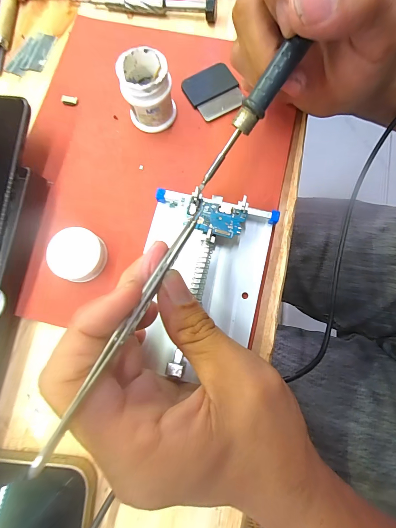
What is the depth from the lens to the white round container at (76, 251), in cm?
18.1
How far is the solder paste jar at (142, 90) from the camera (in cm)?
19.0
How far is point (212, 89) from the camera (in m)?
0.21
